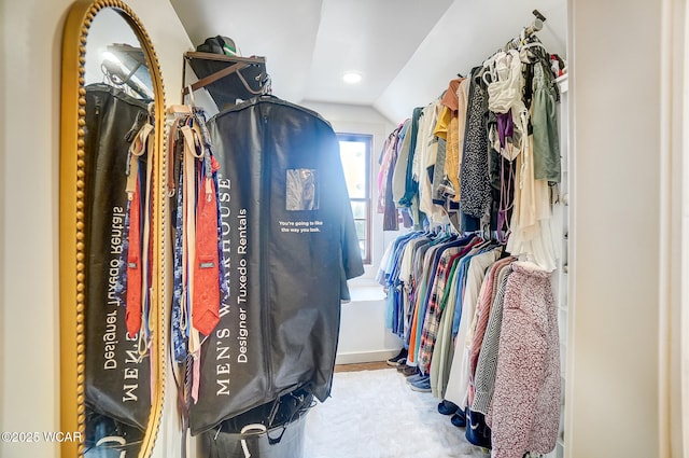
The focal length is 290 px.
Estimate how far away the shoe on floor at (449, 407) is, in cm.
195.9
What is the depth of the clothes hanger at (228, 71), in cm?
111.2
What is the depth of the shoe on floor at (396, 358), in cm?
266.2
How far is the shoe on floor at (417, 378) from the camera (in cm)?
234.1
